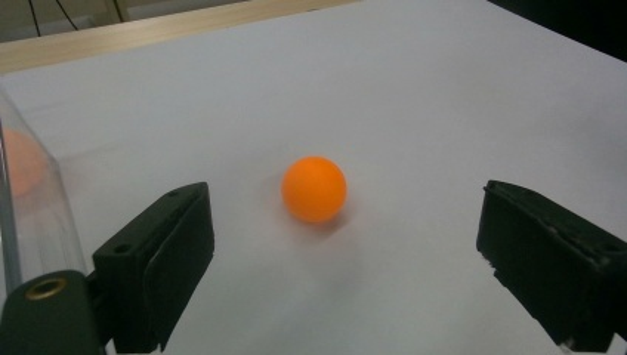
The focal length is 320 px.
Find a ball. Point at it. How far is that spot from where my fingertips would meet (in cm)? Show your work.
Where the fingertips would meet: at (341, 199), depth ≈ 11.4 cm
Ball: at (314, 190), depth ≈ 18.2 cm
Ahead = object depth - fingertip depth = 18.2 - 11.4 = 6.8 cm
Right of the fingertips ≈ -0.9 cm
Down from the fingertips ≈ -0.1 cm
Total distance = √(ahead² + right² + down²) = √(6.8² + (-0.9)² + (-0.1)²) = 6.9 cm
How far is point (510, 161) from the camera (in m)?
0.263
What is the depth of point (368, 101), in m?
0.294
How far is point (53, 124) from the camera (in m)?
0.231
